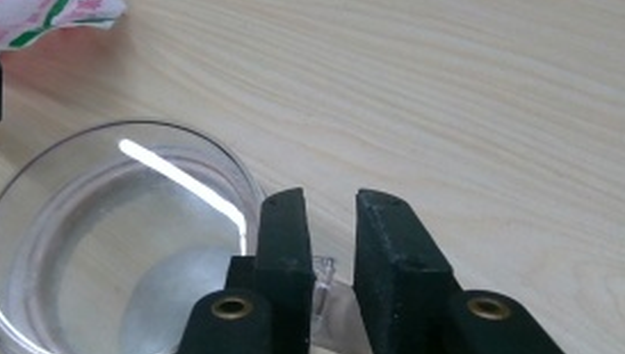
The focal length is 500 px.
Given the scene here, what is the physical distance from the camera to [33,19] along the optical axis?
0.928 feet

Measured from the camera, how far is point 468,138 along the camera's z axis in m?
0.261

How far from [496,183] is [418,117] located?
55mm

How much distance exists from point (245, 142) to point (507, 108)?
0.464ft

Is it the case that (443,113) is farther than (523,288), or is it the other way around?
(443,113)

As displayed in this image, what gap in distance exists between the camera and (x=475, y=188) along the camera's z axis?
245mm

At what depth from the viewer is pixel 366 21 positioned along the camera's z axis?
319 mm

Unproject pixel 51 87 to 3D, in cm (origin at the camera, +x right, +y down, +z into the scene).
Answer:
(-16.9, -5.8, 31.4)

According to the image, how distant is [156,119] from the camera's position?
11.44 inches

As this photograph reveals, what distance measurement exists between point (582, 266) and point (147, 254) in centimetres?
20.0

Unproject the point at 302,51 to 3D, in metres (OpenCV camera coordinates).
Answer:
(-0.007, -0.077, 0.310)

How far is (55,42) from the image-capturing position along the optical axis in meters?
0.340

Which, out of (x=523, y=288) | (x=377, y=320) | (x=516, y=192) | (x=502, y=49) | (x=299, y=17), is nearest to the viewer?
(x=377, y=320)

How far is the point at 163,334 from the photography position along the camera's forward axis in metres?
0.214

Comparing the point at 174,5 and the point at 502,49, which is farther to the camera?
the point at 174,5

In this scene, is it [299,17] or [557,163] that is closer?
[557,163]

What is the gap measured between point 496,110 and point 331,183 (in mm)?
97

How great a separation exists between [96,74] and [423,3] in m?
0.214

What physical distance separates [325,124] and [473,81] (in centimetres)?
8.6

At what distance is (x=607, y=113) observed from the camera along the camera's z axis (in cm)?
26.3

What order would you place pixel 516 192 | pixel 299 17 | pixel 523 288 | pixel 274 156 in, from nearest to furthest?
pixel 523 288 → pixel 516 192 → pixel 274 156 → pixel 299 17

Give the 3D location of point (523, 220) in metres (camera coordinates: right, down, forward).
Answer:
(0.097, 0.020, 0.233)

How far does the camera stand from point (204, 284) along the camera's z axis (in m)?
0.226
